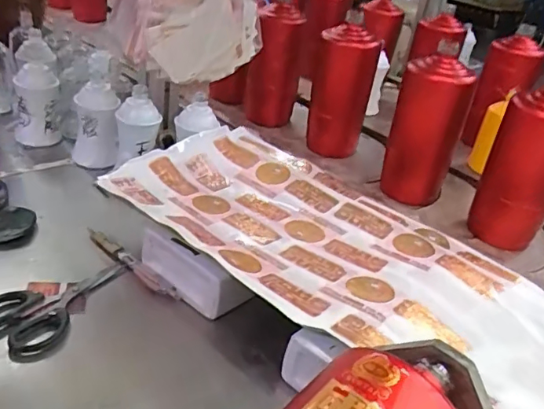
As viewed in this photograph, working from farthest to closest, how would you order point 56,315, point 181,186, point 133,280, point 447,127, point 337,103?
point 337,103 > point 447,127 > point 181,186 > point 133,280 > point 56,315

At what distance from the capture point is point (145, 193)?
51.6 centimetres

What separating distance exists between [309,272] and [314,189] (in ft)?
0.491

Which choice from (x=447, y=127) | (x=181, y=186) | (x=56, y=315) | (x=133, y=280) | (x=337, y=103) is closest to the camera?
(x=56, y=315)

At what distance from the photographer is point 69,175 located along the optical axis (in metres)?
0.646

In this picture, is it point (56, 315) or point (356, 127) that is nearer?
point (56, 315)

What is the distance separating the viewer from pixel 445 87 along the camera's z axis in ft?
1.945

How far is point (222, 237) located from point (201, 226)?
0.026 m

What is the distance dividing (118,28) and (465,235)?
1.528 feet

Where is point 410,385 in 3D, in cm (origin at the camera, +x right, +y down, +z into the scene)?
(6.3, 8.3, 23.5)

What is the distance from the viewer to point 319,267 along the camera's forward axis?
46.4 cm

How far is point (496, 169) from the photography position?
581 millimetres

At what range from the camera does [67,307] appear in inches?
17.36

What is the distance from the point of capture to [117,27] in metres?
0.556

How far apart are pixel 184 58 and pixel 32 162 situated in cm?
24.2

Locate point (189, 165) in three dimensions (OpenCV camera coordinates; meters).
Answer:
(-0.094, -0.044, 0.587)

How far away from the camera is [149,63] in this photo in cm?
57.8

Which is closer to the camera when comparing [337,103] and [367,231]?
[367,231]

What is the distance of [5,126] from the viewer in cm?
71.5

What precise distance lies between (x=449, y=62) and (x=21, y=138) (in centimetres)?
54.9

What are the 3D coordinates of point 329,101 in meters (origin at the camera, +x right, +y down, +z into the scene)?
(0.081, -0.146, 0.727)

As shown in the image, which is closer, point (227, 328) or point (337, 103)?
point (227, 328)

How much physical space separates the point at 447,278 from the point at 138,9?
410 millimetres
